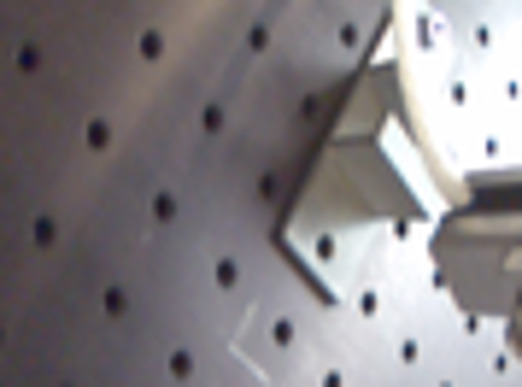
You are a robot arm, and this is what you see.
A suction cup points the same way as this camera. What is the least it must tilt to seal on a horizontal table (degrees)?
29 deg
